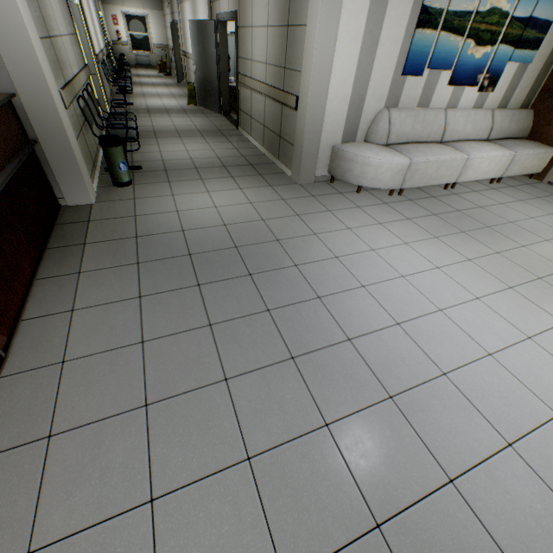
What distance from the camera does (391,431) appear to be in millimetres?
1696

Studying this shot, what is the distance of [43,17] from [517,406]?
5.90m

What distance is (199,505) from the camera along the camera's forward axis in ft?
4.48

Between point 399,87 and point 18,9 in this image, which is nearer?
point 18,9

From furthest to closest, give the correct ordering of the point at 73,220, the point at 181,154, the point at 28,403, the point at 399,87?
the point at 181,154 → the point at 399,87 → the point at 73,220 → the point at 28,403

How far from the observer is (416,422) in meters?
1.75

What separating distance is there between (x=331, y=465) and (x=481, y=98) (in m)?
6.39

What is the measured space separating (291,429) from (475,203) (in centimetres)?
474

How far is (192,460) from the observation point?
151cm

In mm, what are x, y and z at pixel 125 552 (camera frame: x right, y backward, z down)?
(-668, -1225, 1223)

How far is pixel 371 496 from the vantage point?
56.8 inches

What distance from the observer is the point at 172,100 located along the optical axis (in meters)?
9.39

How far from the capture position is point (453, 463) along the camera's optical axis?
5.21ft

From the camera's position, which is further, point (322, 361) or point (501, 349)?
point (501, 349)

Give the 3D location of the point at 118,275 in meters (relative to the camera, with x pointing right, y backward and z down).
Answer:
(-1.48, -2.59, -0.01)

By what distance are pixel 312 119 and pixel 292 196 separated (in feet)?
3.64

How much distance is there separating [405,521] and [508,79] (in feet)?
22.5

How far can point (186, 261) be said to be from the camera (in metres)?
2.82

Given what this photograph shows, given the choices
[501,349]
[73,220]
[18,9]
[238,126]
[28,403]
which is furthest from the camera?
[238,126]

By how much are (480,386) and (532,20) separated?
5951 mm

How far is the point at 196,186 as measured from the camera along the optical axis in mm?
4234

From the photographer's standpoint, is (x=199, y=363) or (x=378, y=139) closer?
(x=199, y=363)

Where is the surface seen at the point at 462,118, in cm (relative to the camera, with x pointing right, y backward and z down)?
(325, -483, -275)
